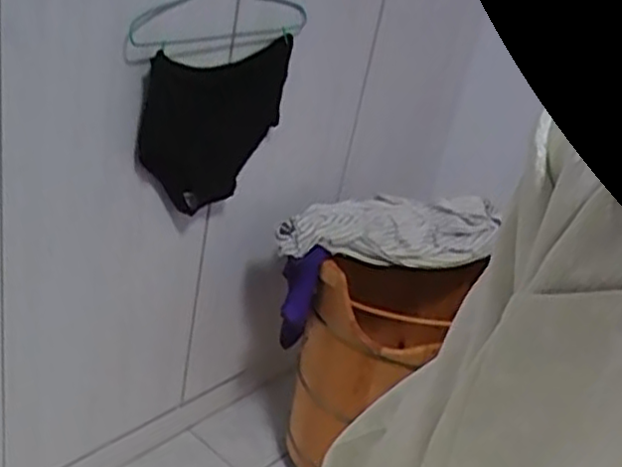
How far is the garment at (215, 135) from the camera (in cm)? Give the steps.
Edges: (291, 35), (180, 212)
Physical size ≈ 29.9 cm
Size in the image = √((291 - 180)² + (212 - 35)²) = 209 px
Focal length ≈ 730 px
Depth = focal length · physical size / size in the image = 730 · 29.9 / 209 = 104.4 cm
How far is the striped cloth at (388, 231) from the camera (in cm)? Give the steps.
Edges: (276, 229), (496, 233)
Physical size ≈ 36.9 cm
Size in the image = √((496 - 276)² + (233 - 229)²) = 220 px
Depth = focal length · physical size / size in the image = 730 · 36.9 / 220 = 122.4 cm
